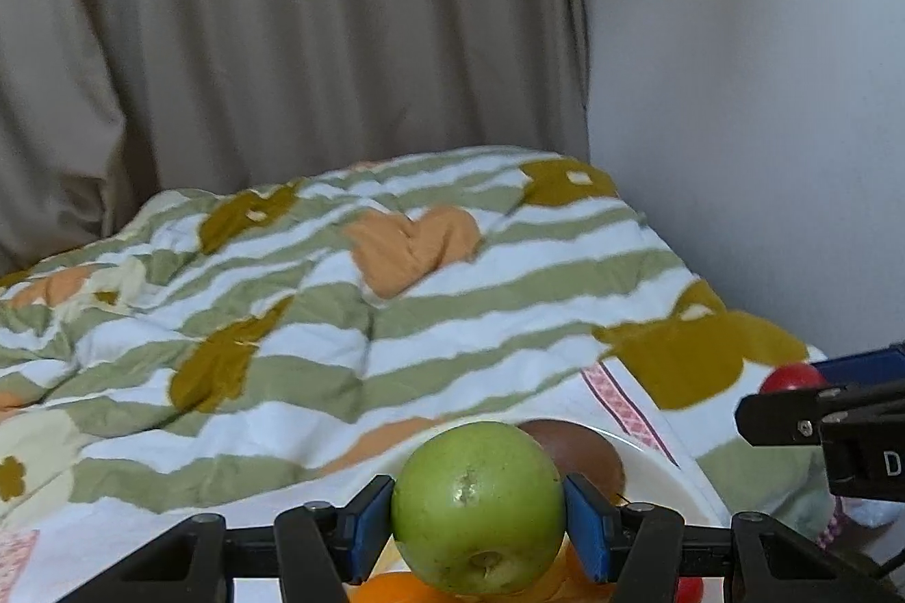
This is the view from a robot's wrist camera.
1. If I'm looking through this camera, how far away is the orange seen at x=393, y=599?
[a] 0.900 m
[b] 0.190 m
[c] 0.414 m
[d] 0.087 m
b
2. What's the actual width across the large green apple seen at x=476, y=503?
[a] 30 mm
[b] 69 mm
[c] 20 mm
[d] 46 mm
d
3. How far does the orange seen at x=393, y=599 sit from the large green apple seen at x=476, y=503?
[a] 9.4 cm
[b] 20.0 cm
a
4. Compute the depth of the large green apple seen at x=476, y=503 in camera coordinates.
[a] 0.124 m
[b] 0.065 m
a
